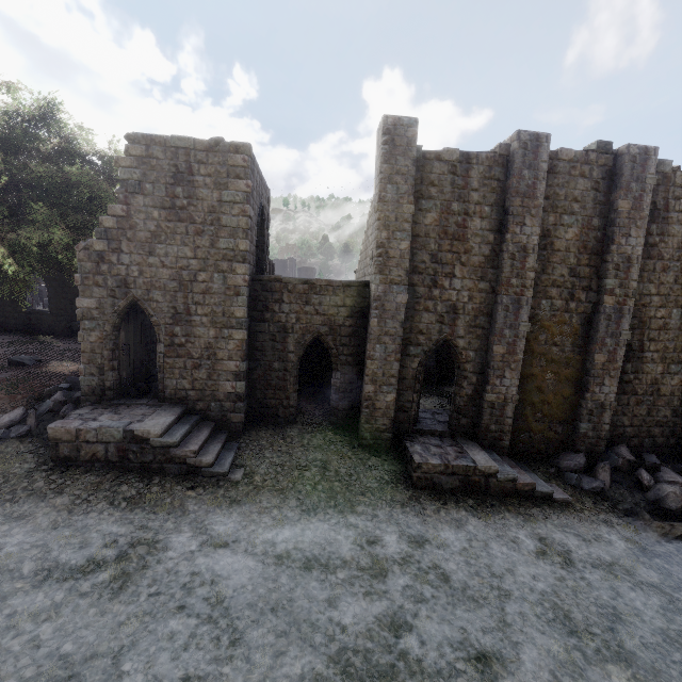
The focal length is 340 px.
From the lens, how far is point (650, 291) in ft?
46.2

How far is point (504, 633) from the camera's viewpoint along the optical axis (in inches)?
313

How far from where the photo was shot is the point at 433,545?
10148mm

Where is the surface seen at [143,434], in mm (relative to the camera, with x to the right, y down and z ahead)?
(-6345, 2993, 10945)

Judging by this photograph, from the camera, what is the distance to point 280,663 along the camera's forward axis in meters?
6.82

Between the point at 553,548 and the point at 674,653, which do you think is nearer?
the point at 674,653

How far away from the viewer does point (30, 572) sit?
25.4 feet

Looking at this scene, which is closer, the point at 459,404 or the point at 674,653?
the point at 674,653

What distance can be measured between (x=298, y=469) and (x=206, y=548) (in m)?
3.94

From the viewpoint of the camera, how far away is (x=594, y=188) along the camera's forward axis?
1334 centimetres

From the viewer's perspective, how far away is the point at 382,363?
44.4 feet

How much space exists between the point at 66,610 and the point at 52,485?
417 centimetres

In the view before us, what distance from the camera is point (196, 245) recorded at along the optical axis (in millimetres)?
12484

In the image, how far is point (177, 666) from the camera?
6.52 meters

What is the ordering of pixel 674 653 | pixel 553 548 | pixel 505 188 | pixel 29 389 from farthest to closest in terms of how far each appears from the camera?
pixel 29 389, pixel 505 188, pixel 553 548, pixel 674 653

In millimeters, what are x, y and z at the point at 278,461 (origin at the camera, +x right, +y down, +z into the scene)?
(-2297, 4456, 12562)

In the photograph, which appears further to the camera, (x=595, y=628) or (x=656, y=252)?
(x=656, y=252)

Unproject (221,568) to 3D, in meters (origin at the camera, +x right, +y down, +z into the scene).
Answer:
(-3.02, 5.73, 8.59)

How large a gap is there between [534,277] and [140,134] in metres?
15.3

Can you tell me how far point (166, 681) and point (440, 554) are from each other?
22.8 feet

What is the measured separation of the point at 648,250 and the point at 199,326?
18106 millimetres

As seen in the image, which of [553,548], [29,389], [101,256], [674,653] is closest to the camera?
[674,653]

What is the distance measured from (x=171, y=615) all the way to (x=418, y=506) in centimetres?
751
